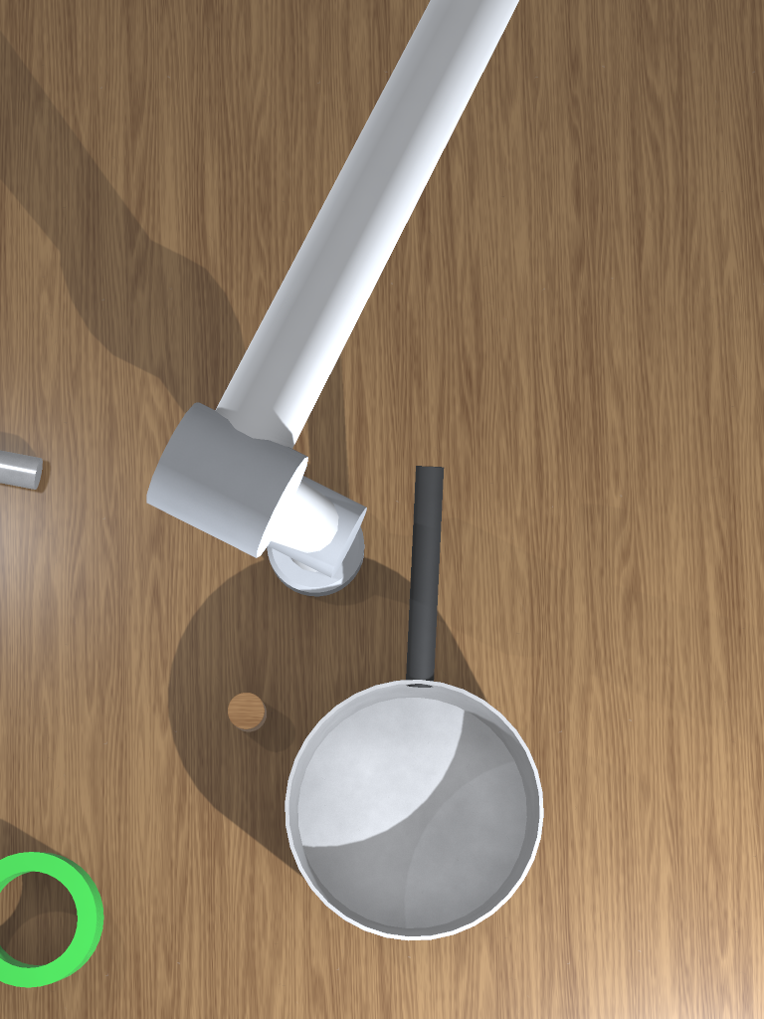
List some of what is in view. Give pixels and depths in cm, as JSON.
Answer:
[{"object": "cylinder", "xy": [247, 712], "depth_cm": 186.2}, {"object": "pot", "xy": [415, 785], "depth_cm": 188.6}]

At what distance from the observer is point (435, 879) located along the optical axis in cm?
187.5

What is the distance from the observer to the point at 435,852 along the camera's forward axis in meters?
1.878

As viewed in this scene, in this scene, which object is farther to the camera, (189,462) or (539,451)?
(539,451)

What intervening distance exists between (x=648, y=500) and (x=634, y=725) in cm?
18.9

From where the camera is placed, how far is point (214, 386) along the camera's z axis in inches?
76.41

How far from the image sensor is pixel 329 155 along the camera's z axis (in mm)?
1971

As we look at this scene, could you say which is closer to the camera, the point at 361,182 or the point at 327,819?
the point at 361,182

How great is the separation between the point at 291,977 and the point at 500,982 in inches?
6.68

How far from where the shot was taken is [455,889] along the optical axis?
1.873m

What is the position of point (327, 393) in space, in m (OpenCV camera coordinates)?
(-0.046, -0.098, 1.940)

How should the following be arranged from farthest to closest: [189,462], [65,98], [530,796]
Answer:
[65,98] → [530,796] → [189,462]

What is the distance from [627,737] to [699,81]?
1.866 ft

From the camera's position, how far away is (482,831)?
1880 mm

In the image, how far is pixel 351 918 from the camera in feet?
5.790

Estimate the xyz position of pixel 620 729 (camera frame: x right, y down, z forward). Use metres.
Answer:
(0.197, 0.182, 1.897)

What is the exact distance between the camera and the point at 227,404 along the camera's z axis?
1231 mm

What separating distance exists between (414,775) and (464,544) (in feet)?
0.645
